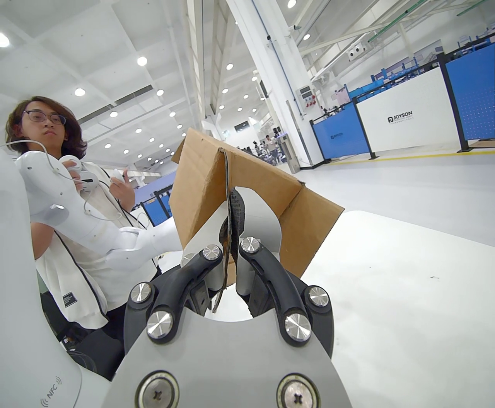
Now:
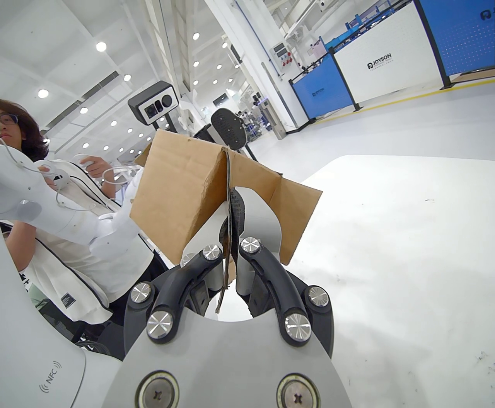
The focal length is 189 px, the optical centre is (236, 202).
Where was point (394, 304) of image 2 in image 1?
[388, 378]
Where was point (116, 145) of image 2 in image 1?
[136, 151]
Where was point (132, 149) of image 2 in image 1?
[150, 157]
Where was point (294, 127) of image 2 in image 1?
[309, 164]
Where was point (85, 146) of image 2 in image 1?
[107, 146]
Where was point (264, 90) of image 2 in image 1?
[285, 126]
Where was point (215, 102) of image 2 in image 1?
[236, 127]
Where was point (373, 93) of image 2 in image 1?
[389, 144]
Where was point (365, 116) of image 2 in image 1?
[380, 165]
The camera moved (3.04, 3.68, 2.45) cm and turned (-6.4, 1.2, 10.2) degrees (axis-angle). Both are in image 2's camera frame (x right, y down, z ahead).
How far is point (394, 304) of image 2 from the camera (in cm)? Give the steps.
In image 1: (388, 378)
Lens distortion: too large to triangulate
Depth: about 23.1 cm
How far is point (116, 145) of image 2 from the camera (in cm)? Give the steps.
In image 1: (136, 151)
Lens distortion: small
Corrected for the turn = (136, 151) rotated by (6.4, -1.2, -10.2) degrees = (118, 147)
Parallax in x = 118 - 116 = 2 px, too small to triangulate
Depth: about 554.5 cm
